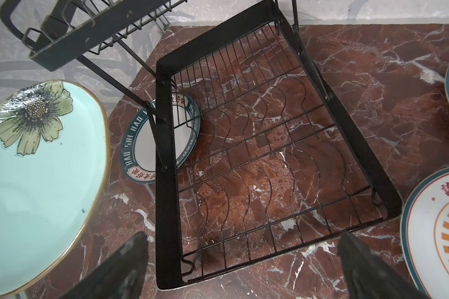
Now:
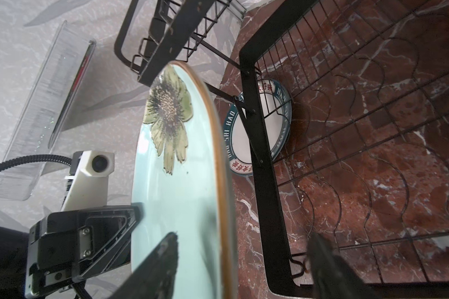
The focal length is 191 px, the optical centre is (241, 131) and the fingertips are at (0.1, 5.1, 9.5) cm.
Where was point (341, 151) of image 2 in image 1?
[234, 163]
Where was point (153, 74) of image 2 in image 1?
[57, 56]
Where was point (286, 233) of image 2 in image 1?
[181, 237]
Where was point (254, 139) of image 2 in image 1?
[161, 146]
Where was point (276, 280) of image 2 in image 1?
[164, 276]
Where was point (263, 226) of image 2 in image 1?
[159, 229]
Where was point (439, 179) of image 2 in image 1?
[289, 184]
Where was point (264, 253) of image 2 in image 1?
[156, 257]
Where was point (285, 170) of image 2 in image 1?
[187, 179]
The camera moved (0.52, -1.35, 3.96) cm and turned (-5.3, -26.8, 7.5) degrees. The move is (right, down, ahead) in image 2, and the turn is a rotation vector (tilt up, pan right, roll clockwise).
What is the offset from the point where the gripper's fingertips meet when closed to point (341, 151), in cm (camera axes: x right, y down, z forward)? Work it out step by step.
Match in image 1: (234, 163)
Lens distortion: small
Without the rotation = (234, 163) rotated by (5.3, 26.8, -7.5) degrees = (332, 142)
Shift in x = 332 − 341 = -9 px, too small to triangulate
Depth by eye ≈ 27.3 cm
Right of the camera ≈ 14.3 cm
Down from the camera ≈ 2.7 cm
Offset = (right, down, depth) − fingertips = (14.3, 2.7, 27.3) − (0.1, 5.1, 9.5) = (14.2, -2.4, 17.8) cm
If I closed now, would that point be between the fingertips? no
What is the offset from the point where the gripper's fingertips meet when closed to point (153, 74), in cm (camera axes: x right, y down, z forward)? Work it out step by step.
Match in image 1: (57, 56)
Lens distortion: small
Without the rotation = (57, 56) rotated by (5.3, 26.8, -7.5) degrees = (173, 72)
Shift in x = 173 − 153 = 20 px
Pixels from centre = 173 − 241 = -68 px
Depth = (focal length × move right − pixels from centre × move ahead) / shift = (191 × 0.52 − (-68) × 3.96) / 20 = (99.32 − (-269.28)) / 20 = 368.6 / 20 = 18.4 cm
Right of the camera ≈ -8.5 cm
Down from the camera ≈ -5.1 cm
Offset = (right, down, depth) − fingertips = (-8.5, -5.1, 18.4) − (0.1, 5.1, 9.5) = (-8.6, -10.2, 8.9) cm
If I closed now, would that point be between the fingertips? no
